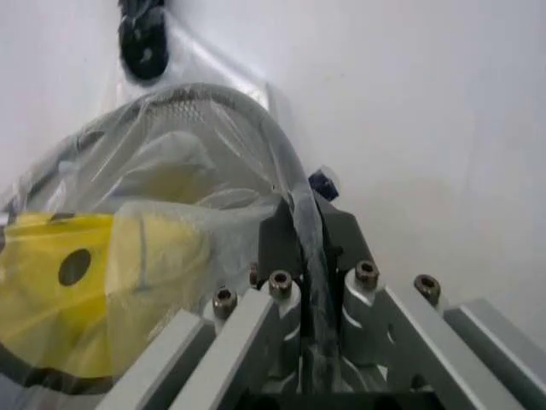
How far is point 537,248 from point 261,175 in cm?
40.1

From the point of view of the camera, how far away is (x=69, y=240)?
0.458ft

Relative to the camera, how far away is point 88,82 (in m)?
0.420

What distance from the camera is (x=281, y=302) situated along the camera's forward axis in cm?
8.6

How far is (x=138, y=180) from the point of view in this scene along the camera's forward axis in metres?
0.170

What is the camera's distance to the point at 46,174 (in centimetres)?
16.5

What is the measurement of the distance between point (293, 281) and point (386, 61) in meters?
0.297

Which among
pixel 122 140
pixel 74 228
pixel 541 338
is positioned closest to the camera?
pixel 74 228

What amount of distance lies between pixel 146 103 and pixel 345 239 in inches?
5.13

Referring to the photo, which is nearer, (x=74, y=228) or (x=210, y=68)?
(x=74, y=228)

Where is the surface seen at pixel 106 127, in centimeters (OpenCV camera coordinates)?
(-9.9, -3.6, 16.5)

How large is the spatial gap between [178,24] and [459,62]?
13.16 inches

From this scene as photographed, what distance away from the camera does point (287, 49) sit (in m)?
0.337

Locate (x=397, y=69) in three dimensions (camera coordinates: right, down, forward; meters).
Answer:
(0.147, -0.119, 0.317)

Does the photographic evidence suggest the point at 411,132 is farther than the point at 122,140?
Yes

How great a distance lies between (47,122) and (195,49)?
1.026 ft

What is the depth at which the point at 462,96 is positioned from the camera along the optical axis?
0.311 m

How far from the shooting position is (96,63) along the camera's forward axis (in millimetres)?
405

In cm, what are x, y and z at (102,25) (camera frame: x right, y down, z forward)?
(-23.5, -19.0, 38.3)

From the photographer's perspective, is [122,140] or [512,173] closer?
[122,140]

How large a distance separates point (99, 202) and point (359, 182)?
304mm

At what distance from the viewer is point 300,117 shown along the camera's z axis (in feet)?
1.182

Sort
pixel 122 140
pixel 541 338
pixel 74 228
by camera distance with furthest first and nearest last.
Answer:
1. pixel 541 338
2. pixel 122 140
3. pixel 74 228
